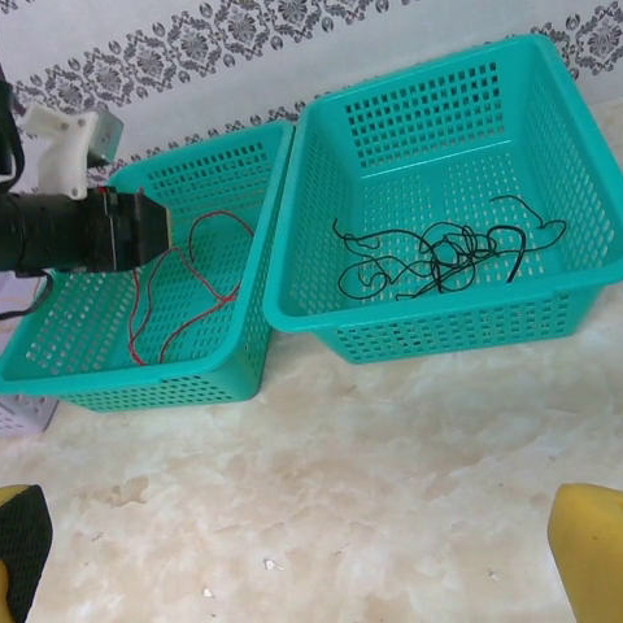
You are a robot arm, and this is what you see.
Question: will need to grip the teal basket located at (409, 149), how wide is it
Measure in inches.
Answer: 10.3 inches

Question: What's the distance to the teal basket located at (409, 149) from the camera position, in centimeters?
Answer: 59.7 centimeters

